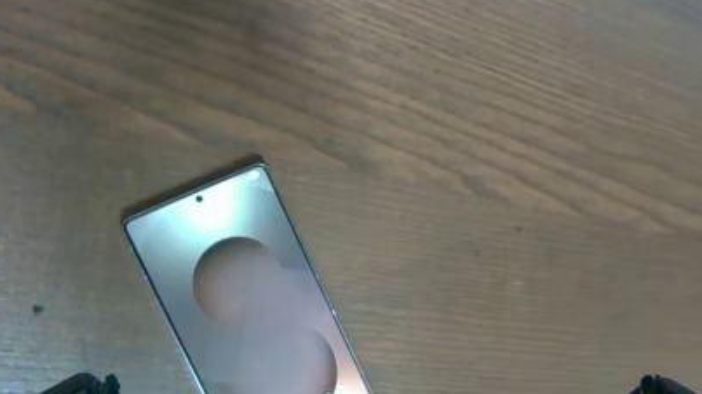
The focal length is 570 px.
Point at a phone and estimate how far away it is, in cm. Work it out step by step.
Position in the image: (269, 354)
Endpoints: (191, 367), (329, 301)
Apparent size = √((329 − 191)² + (367 − 301)²) = 153 px
Physical size ≈ 7.7 cm
Distance = focal length × physical size ÷ apparent size = 570 × 7.7 ÷ 153 = 28.7 cm
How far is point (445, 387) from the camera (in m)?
0.344
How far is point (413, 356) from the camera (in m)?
0.337
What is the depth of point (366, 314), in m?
0.327
